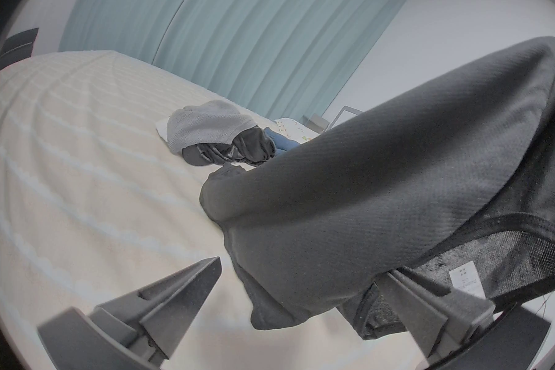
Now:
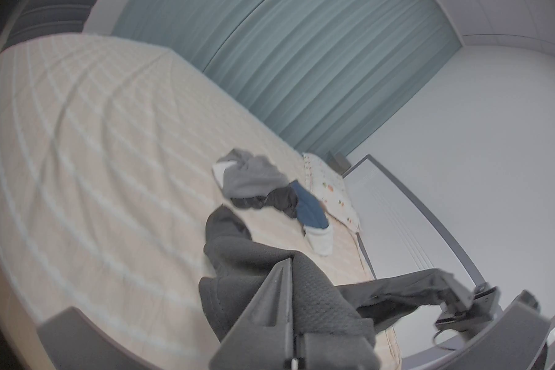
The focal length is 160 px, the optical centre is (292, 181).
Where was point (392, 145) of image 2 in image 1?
[367, 91]
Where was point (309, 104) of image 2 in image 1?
[270, 69]
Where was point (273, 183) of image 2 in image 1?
[234, 124]
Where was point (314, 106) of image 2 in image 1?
[275, 70]
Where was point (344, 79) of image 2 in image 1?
[301, 35]
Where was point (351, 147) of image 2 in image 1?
[325, 105]
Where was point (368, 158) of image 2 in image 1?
[345, 109]
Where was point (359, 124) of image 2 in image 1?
[328, 79]
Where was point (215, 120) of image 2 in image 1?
[164, 93]
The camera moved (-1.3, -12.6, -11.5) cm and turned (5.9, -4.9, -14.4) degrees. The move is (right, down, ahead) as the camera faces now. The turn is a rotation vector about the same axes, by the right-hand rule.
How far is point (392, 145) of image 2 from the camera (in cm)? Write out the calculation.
In image 1: (367, 91)
Lens distortion: too large to triangulate
Depth by eye ≈ 125.6 cm
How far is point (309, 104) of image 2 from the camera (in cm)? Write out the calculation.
In image 1: (270, 69)
Lens distortion: too large to triangulate
Depth by eye ≈ 145.7 cm
